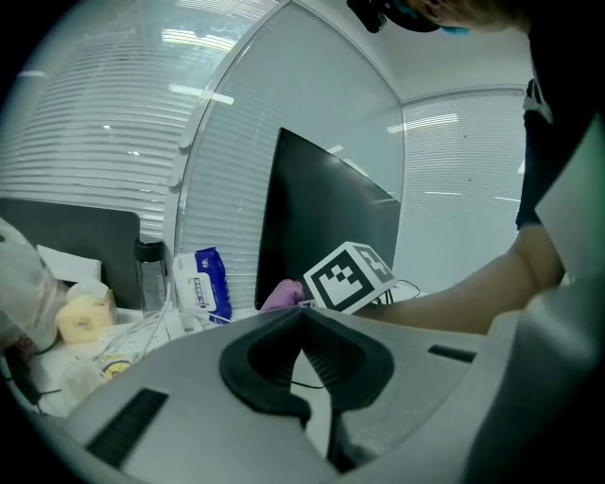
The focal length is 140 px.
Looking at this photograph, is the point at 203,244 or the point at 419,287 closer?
the point at 203,244

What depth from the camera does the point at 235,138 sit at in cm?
31.8

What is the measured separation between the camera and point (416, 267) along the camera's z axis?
2.900ft

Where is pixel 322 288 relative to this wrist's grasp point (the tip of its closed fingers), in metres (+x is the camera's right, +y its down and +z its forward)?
(0.012, -0.004, 0.032)

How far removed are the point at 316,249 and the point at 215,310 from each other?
283 mm

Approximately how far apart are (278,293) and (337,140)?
0.619 meters

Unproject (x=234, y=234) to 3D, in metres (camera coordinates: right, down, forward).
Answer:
(-0.188, -0.016, 0.367)

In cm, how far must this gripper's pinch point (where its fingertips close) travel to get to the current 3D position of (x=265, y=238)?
17.1

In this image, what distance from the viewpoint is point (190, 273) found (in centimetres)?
26.8

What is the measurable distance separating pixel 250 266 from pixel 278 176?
0.889 feet

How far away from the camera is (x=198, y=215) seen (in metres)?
0.306

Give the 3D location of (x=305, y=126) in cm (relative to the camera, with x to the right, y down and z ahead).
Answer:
(0.7, -40.8, 42.8)

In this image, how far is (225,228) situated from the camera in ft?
1.152

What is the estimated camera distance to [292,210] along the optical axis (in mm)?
274

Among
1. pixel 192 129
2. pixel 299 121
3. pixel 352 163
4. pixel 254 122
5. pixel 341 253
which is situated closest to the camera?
pixel 341 253

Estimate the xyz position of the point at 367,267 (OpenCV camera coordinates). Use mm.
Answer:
(59, 25, 126)

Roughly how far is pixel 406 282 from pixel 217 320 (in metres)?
1.178

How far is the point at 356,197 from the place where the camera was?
1.255 ft

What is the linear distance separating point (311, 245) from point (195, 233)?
28.9cm

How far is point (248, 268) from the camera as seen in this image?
1.306 ft

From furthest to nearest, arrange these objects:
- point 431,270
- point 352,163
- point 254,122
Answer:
1. point 431,270
2. point 352,163
3. point 254,122

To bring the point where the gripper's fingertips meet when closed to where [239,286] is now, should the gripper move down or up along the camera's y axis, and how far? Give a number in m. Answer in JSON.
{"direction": "down", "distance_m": 0.083}

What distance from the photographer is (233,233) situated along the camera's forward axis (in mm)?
364

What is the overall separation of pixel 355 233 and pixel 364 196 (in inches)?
4.63

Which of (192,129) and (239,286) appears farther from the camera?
(239,286)

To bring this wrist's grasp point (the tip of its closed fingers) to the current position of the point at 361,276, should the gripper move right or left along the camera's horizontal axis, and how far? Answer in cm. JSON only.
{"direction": "right", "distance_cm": 4.6}

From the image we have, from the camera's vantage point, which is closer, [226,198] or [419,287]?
[226,198]
